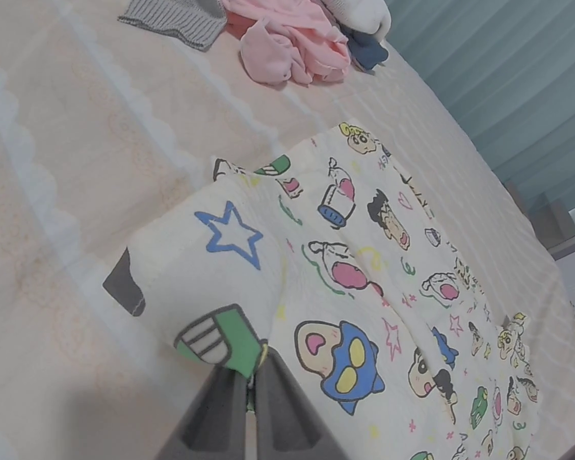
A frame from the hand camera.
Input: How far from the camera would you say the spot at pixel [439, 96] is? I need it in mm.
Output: about 1189 mm
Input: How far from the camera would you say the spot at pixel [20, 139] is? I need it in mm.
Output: about 88 mm
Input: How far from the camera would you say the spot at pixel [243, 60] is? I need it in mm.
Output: about 218 mm
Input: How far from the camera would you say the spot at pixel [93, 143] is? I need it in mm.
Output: about 114 mm
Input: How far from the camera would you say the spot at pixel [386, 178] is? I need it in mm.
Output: about 272 mm
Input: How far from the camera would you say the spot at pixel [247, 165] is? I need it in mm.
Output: about 172 mm
